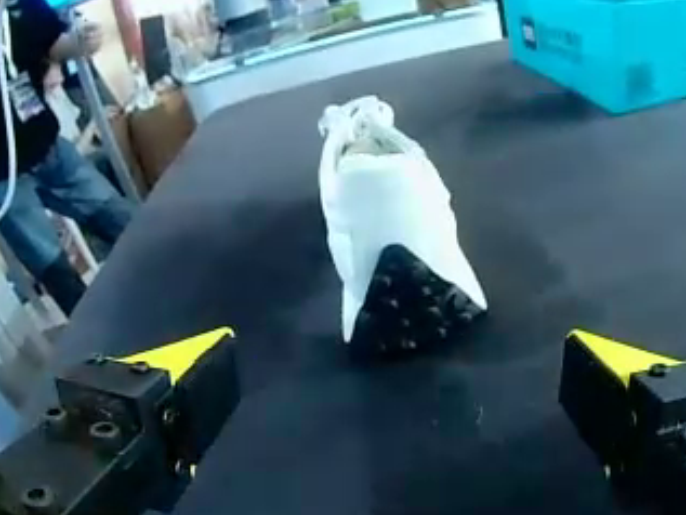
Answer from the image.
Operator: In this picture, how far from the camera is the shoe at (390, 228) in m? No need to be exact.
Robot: 0.23
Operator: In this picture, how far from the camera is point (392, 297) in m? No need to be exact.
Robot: 0.25
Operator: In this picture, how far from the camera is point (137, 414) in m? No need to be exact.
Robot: 0.08
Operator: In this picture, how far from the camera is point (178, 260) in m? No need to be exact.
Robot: 0.46
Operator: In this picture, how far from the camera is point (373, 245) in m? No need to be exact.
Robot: 0.24
